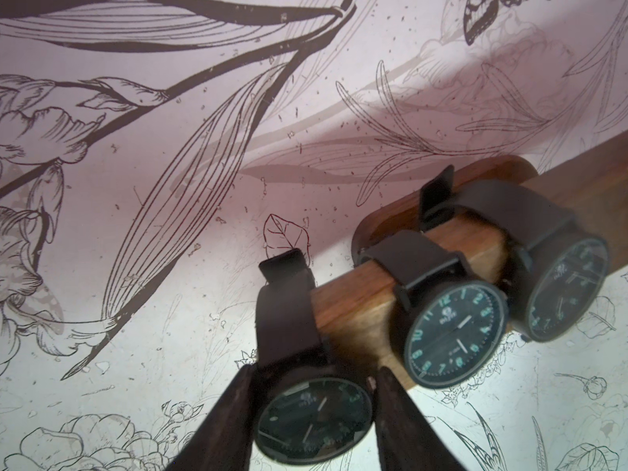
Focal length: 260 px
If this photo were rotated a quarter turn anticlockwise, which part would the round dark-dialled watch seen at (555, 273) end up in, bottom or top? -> top
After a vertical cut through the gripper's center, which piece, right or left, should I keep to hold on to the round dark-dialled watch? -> right
